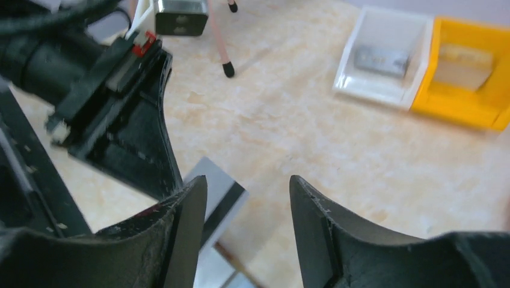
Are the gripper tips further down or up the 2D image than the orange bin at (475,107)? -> In the 2D image, the gripper tips appear further down.
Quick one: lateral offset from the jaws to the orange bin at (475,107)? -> Roughly 31 cm to the right.
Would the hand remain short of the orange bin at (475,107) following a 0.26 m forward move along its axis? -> nope
